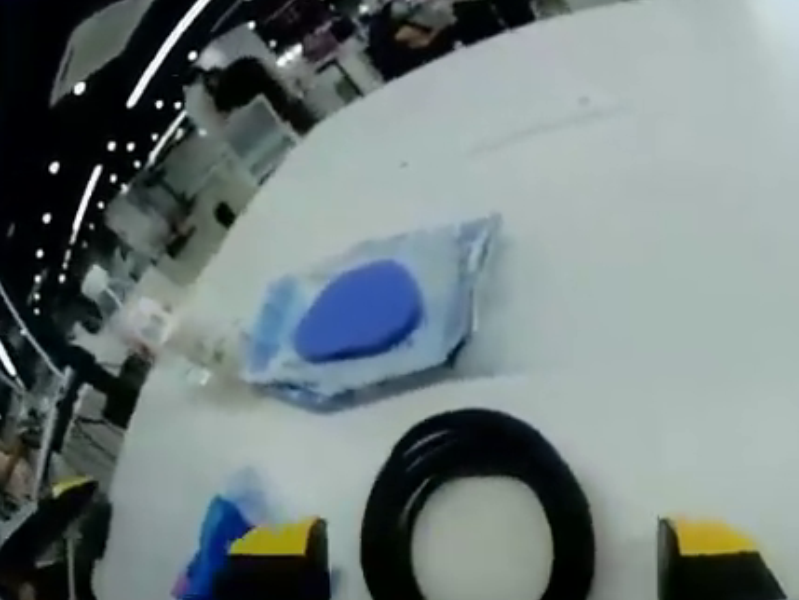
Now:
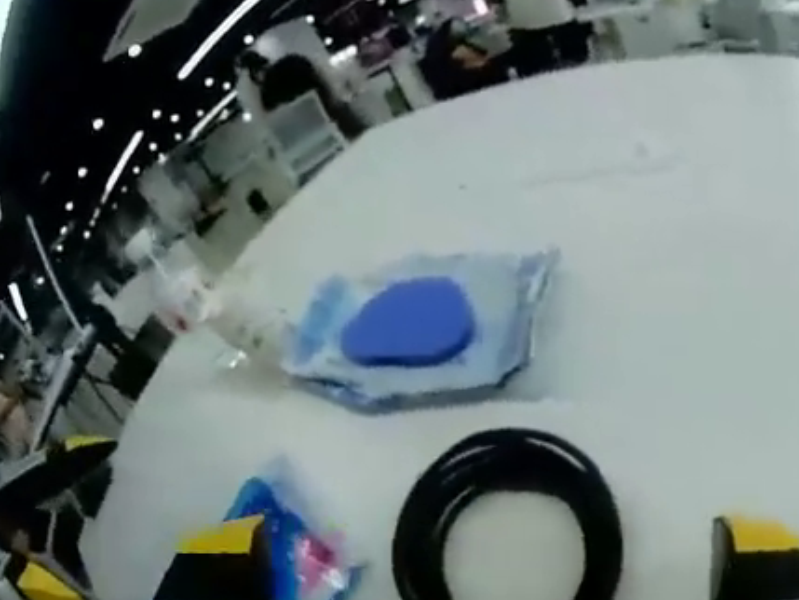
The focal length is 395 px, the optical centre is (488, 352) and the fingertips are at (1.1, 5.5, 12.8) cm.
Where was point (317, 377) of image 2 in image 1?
[275, 382]
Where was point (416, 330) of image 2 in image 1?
[365, 318]
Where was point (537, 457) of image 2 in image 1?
[493, 439]
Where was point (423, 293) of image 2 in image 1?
[369, 279]
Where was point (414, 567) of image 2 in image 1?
[382, 566]
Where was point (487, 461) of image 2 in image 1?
[445, 446]
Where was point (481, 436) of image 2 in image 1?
[435, 421]
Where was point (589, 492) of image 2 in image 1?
[549, 473]
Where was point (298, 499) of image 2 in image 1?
[263, 511]
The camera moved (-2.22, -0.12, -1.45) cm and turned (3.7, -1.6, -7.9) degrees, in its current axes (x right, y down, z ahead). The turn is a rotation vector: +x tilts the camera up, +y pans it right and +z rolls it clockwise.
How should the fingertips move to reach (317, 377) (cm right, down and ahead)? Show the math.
Match in image 1: (275, 382)
Lens distortion: too large to triangulate
Estimated depth ≈ 27.0 cm
Right of the camera ≈ -12.5 cm
Down from the camera ≈ 1.8 cm
Offset = (right, down, depth) − fingertips = (-12.5, 1.8, 27.0) − (1.1, 5.5, 12.8) = (-13.6, -3.7, 14.2) cm
Between the fingers? no
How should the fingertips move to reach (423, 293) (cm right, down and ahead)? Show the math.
Match in image 1: (369, 279)
Lens distortion: too large to triangulate
Estimated depth ≈ 28.2 cm
Right of the camera = (x − centre x) × depth ÷ focal length = (423 − 488) × 28.2 ÷ 395 = -4.6 cm
Down from the camera = (y − centre y) × depth ÷ focal length = (293 − 352) × 28.2 ÷ 395 = -4.2 cm
Offset = (right, down, depth) − fingertips = (-4.6, -4.2, 28.2) − (1.1, 5.5, 12.8) = (-5.7, -9.7, 15.4) cm
Between the fingers? no
